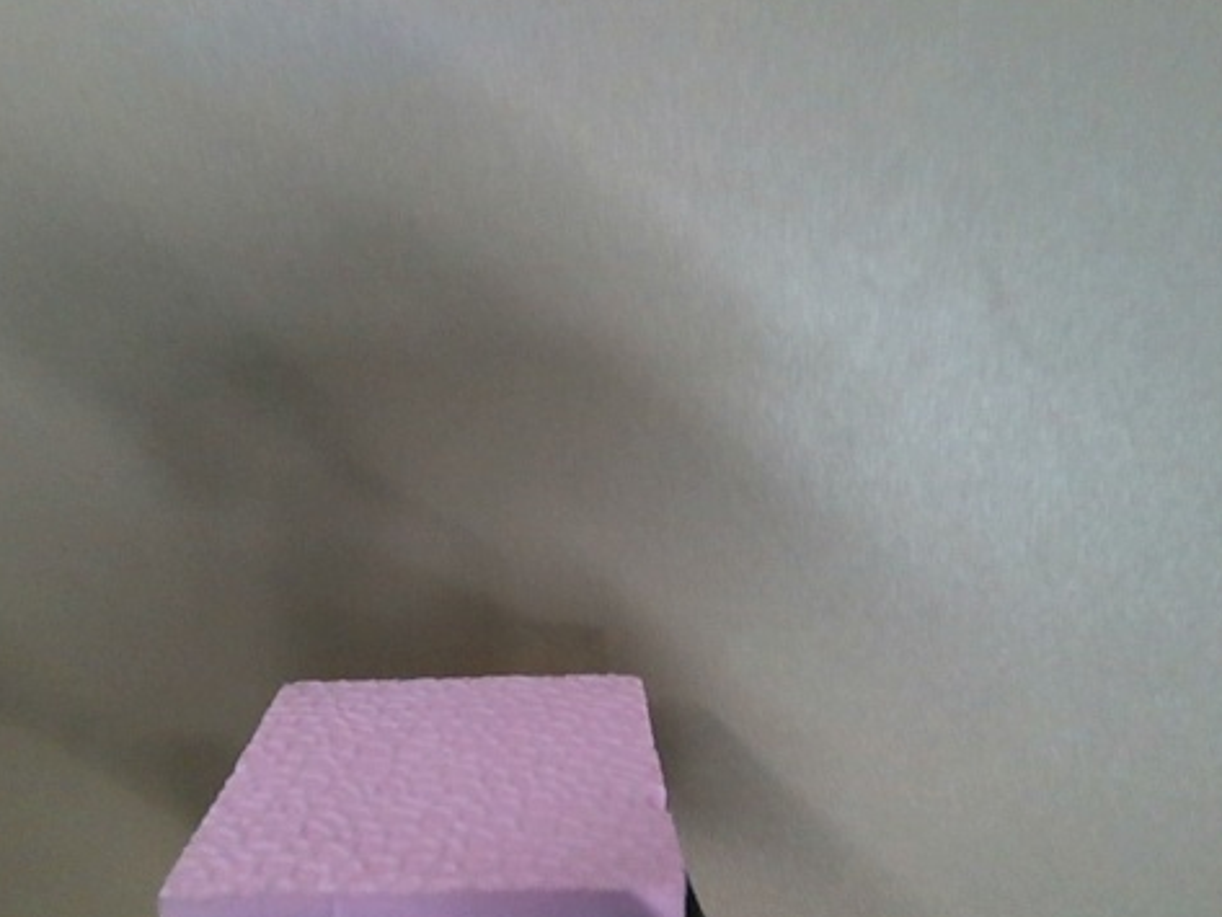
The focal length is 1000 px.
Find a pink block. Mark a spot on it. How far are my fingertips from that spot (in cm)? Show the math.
Where the fingertips would meet: pixel (454, 869), depth: about 16.4 cm
Pink block: pixel (424, 900), depth: about 10.8 cm
Forward = object depth - fingertip depth = 10.8 - 16.4 = -5.6 cm
Right of the fingertips: about 0.0 cm
Down from the fingertips: about -1.7 cm
Straight-line distance = sqrt(forward^2 + right^2 + down^2) = sqrt((-5.6)^2 + 0.0^2 + (-1.7)^2) = 5.9 cm
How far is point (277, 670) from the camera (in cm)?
19.5
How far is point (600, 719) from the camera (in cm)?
14.5
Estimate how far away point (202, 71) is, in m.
0.177
